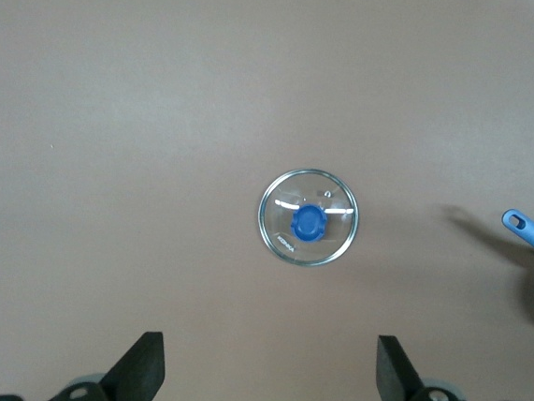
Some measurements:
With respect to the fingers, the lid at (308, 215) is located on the right.
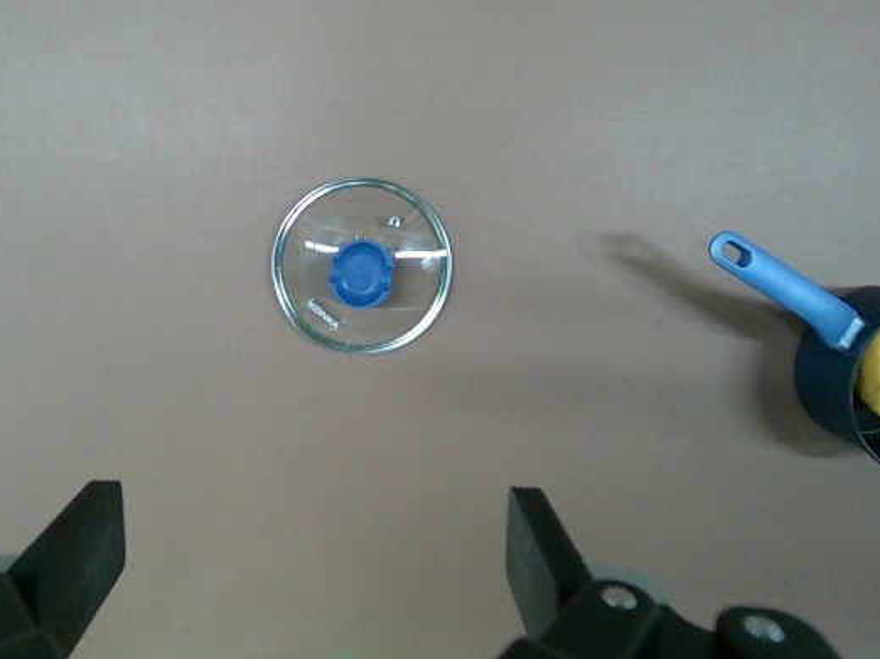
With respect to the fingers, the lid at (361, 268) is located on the right.
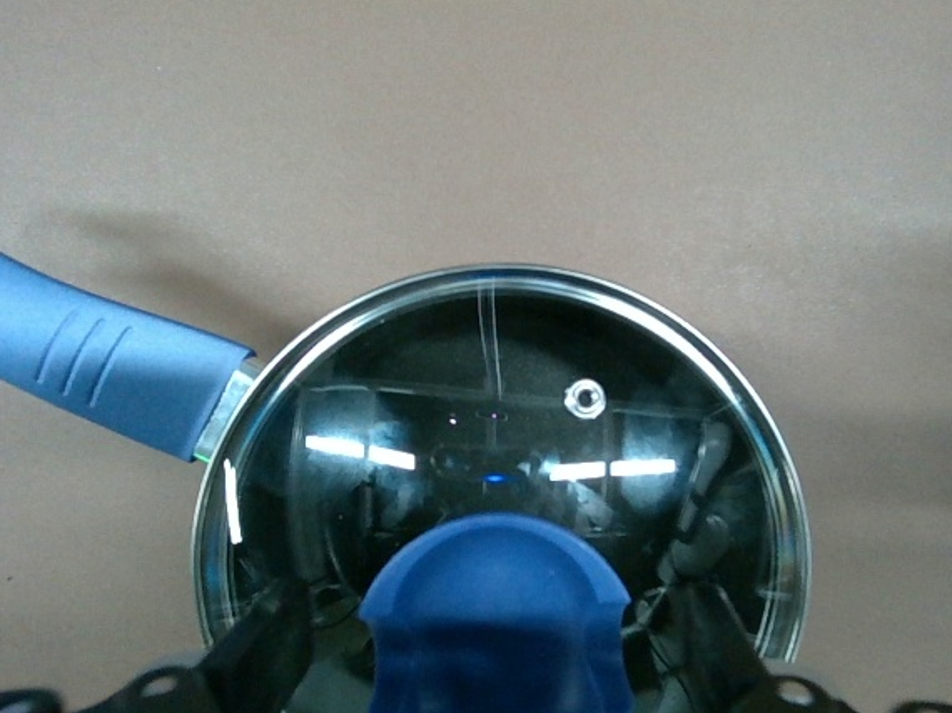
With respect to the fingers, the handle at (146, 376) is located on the left.
